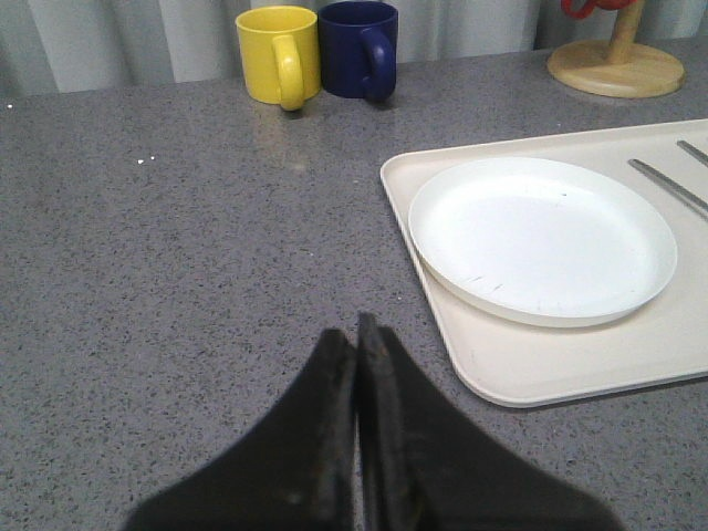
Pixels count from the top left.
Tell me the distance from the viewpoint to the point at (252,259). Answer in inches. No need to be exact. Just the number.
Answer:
16
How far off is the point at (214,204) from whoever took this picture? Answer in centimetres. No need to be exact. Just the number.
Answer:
46
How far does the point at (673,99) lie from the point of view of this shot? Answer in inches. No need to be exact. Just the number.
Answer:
24
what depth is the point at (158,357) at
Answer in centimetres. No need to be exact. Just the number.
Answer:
34
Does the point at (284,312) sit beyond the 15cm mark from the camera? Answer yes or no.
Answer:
Yes.
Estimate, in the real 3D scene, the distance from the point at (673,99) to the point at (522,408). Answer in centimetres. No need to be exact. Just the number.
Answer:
46
